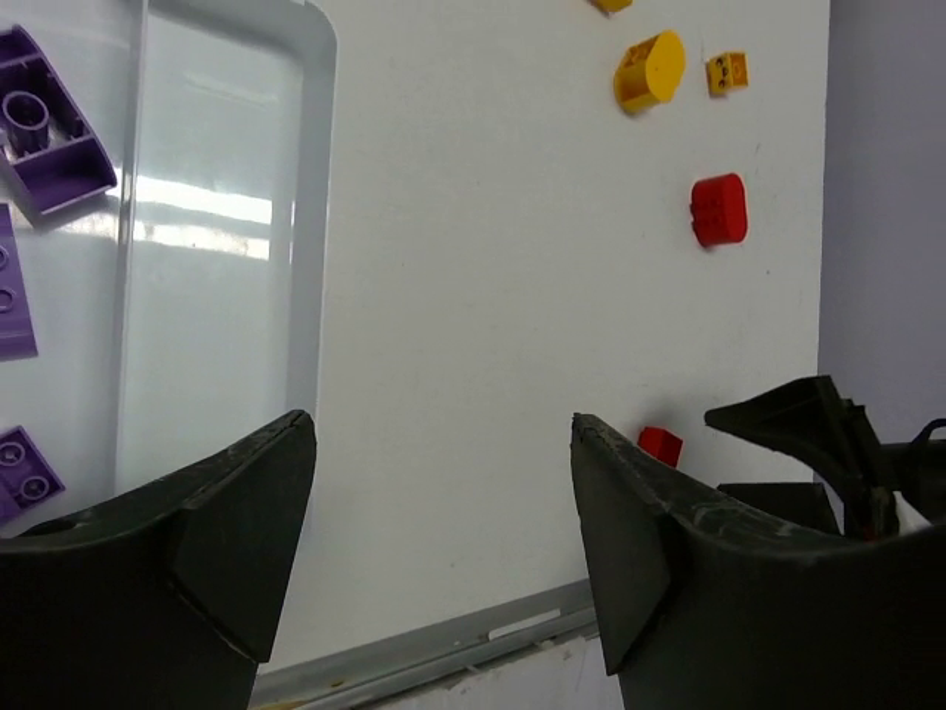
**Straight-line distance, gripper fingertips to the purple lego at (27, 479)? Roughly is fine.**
Around 19 centimetres.

